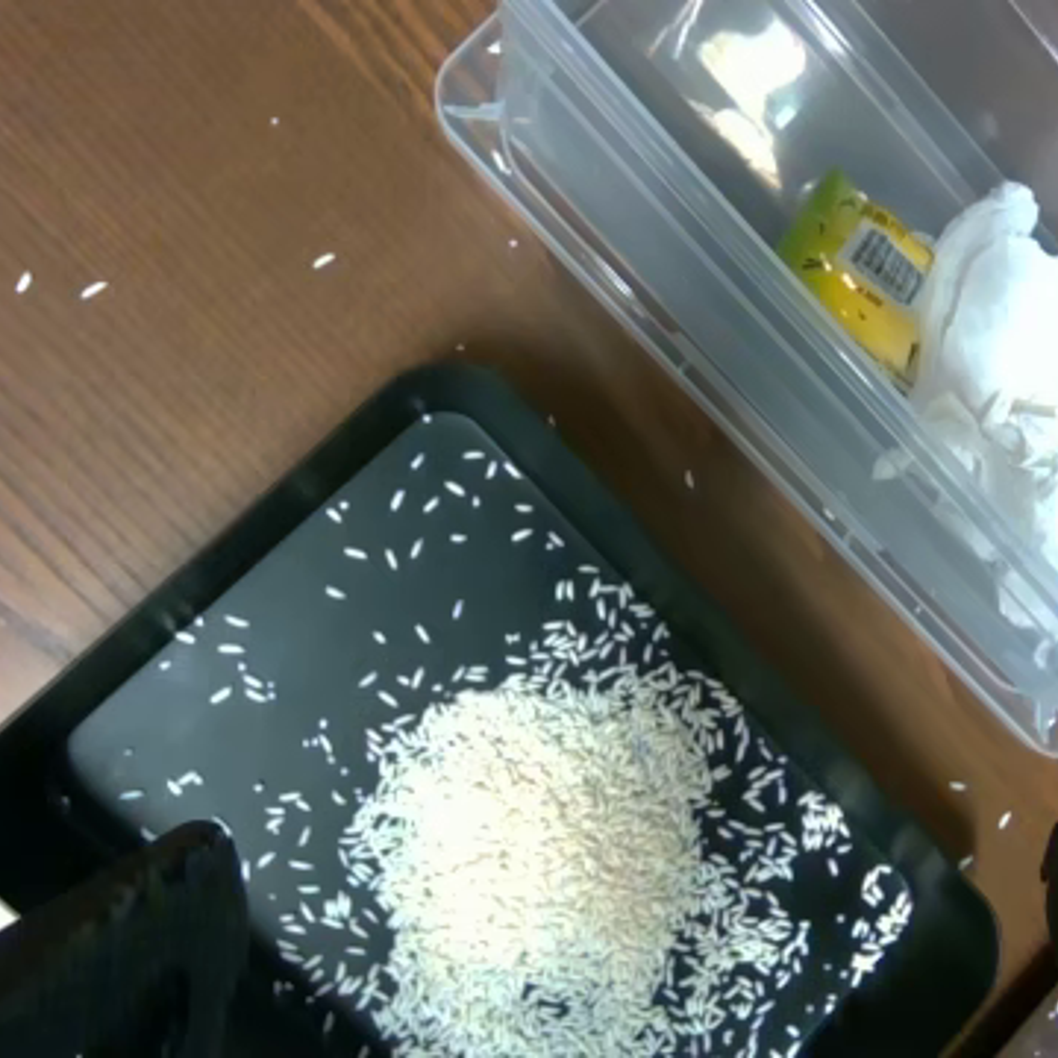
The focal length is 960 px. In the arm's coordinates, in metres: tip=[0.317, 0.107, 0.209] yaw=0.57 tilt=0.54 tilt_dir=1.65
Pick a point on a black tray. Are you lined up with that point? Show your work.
Black tray: pixel (77, 768)
Where the gripper would land: (447, 645)
Offset right in the picture ~ -0.107 m
Offset up in the picture ~ -0.035 m
Picture right, in the arm's axes = (cos(yaw), sin(yaw)) = (cos(0.57), sin(0.57)) = (0.842, 0.540)
Picture up, in the arm's axes = (-sin(yaw), cos(yaw)) = (-0.540, 0.842)
Move = offset right * picture right + offset up * picture up = -0.107 * (0.842, 0.540) + (-0.035) * (-0.540, 0.842) = (-0.071, -0.087) m
Target = tip + move = (0.317, 0.107) + (-0.071, -0.087) = (0.246, 0.020) m
Length of the move = sqrt((-0.071)**2 + (-0.087)**2) = 0.112 m
Lined up (within 0.02 m)? 0.112 >= 0.02, so no
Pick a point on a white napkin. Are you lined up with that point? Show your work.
White napkin: pixel (1030, 371)
Where the gripper would land: (447, 645)
Offset right in the picture ~ 0.177 m
Offset up in the picture ~ 0.089 m
Picture right, in the arm's axes = (cos(yaw), sin(yaw)) = (cos(0.57), sin(0.57)) = (0.842, 0.540)
Picture up, in the arm's axes = (-sin(yaw), cos(yaw)) = (-0.540, 0.842)
Move = offset right * picture right + offset up * picture up = 0.177 * (0.842, 0.540) + 0.089 * (-0.540, 0.842) = (0.101, 0.171) m
Target = tip + move = (0.317, 0.107) + (0.101, 0.171) = (0.418, 0.278) m
Length of the move = sqrt(0.101**2 + 0.171**2) = 0.199 m
Lined up (within 0.02 m)? 0.199 >= 0.02, so no
